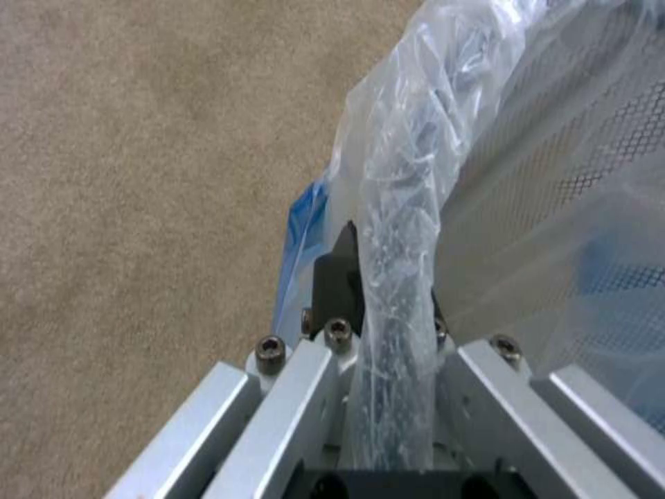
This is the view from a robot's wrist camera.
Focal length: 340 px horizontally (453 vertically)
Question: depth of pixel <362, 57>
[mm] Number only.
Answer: 477

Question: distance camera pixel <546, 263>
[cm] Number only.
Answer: 21.3

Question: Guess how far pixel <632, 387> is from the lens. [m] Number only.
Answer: 0.189

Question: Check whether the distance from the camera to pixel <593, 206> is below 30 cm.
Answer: yes

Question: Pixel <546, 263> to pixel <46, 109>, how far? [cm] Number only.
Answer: 48.6

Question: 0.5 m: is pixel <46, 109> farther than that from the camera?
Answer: no

